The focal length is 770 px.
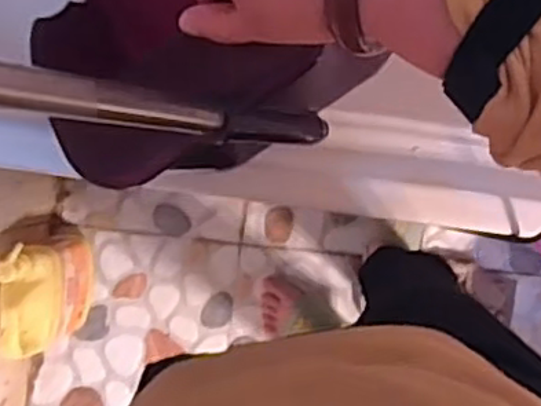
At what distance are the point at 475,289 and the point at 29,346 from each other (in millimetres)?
667

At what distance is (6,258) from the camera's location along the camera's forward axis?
117.3 cm

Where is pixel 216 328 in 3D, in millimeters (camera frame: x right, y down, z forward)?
(-74, 204, 1379)

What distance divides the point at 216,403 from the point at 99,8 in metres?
0.32

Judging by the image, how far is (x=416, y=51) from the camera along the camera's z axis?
1.021ft

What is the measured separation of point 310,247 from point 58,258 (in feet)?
1.24

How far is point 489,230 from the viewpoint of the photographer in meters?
0.52

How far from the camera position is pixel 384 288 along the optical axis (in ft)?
3.92

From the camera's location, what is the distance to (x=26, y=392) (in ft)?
4.57

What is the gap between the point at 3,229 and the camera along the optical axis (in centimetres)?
121.7

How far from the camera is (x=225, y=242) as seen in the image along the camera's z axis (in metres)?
1.36

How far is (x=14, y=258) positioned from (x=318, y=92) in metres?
0.80

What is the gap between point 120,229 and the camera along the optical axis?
4.479 ft

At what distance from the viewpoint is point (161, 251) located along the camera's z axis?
1.37 metres

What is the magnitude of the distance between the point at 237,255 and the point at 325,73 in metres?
0.92

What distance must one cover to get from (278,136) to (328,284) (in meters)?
0.88

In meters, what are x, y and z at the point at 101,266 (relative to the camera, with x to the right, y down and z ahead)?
(-0.256, 0.096, 1.384)

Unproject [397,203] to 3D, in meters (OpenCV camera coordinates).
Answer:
(0.090, 0.000, 0.535)
